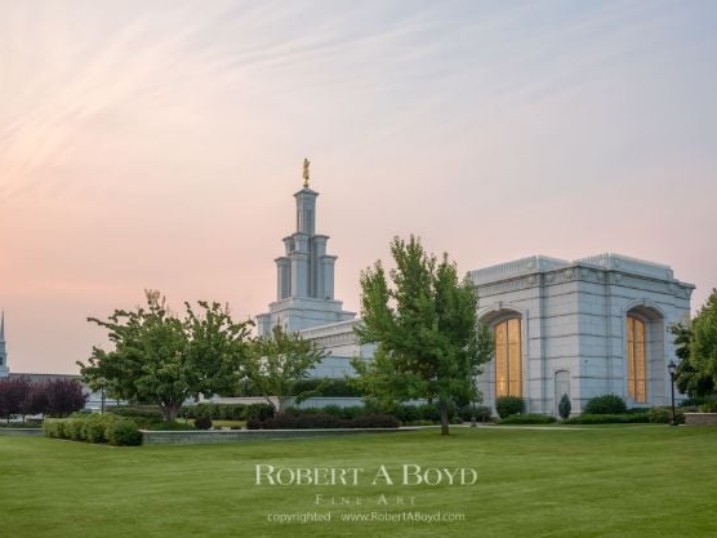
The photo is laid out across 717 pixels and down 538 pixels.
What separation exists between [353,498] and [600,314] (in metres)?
36.0

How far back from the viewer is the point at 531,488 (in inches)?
565

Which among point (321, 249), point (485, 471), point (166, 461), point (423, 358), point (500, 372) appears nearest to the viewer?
point (485, 471)

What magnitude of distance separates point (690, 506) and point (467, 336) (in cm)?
2144

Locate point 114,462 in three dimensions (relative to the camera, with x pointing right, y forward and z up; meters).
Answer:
(-6.62, 22.07, -5.24)

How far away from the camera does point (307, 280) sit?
7786 centimetres

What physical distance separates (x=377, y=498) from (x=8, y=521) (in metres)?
5.67

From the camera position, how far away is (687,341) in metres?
39.4

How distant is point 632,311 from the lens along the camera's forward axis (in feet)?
163

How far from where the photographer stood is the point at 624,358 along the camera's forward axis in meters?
47.7

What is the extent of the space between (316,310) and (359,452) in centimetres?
5313

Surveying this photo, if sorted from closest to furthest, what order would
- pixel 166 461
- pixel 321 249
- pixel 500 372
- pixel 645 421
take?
pixel 166 461, pixel 645 421, pixel 500 372, pixel 321 249

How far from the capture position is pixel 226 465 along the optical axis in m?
20.1

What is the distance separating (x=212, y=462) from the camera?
2102cm

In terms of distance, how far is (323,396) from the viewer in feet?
152

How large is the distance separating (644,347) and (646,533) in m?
42.4

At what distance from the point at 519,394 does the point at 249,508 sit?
39.0 m

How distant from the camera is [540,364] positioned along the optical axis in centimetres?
4747

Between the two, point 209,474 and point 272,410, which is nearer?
point 209,474

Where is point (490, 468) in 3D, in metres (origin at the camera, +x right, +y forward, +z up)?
(2.87, 17.60, -4.34)

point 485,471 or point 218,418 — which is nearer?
point 485,471

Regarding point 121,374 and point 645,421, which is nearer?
point 121,374

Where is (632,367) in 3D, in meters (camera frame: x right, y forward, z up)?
(16.67, 49.26, -5.96)
